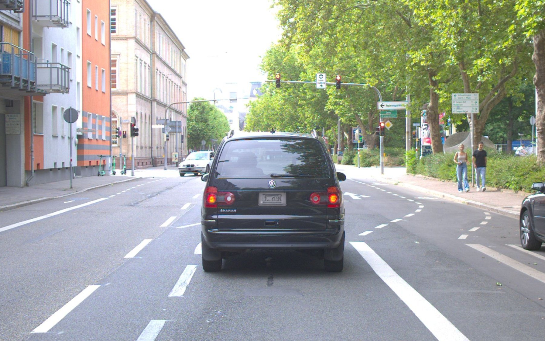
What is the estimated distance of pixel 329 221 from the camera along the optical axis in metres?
12.0

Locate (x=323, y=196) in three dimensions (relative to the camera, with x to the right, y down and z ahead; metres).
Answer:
(0.59, 0.29, 11.89)

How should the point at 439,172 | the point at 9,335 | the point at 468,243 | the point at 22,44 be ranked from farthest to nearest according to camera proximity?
the point at 439,172, the point at 22,44, the point at 468,243, the point at 9,335

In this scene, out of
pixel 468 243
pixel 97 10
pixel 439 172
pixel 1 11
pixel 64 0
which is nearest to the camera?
pixel 468 243

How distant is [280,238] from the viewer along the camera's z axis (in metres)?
11.9

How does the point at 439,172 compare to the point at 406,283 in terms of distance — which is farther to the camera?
the point at 439,172

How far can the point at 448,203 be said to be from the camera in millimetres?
29598

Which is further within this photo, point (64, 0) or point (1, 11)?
point (64, 0)

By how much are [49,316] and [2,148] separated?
106ft

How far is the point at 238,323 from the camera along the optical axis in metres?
9.16

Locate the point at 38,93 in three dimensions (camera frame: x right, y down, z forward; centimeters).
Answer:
(-902, -293, 4013)

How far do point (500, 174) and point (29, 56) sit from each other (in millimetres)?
18527

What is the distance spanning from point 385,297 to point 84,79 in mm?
42028

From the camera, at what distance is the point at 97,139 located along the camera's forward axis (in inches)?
2173

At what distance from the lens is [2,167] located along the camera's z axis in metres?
40.6

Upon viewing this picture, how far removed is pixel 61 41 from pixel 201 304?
37069 millimetres

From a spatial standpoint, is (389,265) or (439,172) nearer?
(389,265)

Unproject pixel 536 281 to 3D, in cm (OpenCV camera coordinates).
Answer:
(314, 131, 1239)

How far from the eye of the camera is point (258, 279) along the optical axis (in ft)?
40.2

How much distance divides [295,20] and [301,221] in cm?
4230

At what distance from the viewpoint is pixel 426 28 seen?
45.9m

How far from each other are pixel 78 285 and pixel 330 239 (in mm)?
2900

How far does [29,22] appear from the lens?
40.5m
